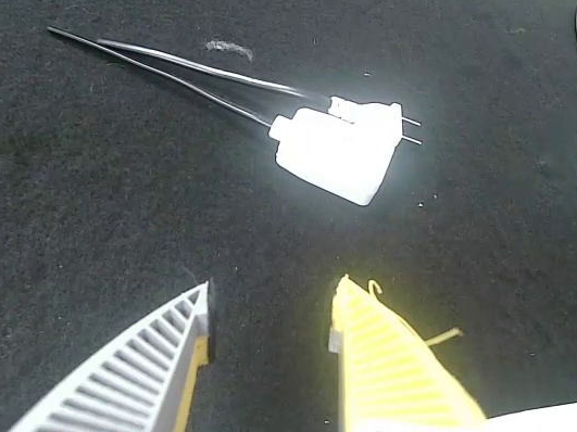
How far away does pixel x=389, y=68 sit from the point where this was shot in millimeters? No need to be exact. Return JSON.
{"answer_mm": 283}

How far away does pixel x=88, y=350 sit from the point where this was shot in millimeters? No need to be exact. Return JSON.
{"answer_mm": 176}

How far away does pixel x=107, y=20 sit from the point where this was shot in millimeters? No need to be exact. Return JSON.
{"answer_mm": 257}

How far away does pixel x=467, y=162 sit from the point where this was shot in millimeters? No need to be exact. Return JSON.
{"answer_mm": 260}

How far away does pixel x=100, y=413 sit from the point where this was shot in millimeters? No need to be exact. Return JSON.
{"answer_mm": 85}

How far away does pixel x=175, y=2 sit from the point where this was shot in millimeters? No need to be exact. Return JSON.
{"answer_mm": 275}

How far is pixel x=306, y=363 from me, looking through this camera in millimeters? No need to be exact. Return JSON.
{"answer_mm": 191}

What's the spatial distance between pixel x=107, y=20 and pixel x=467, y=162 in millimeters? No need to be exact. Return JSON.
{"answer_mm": 203}

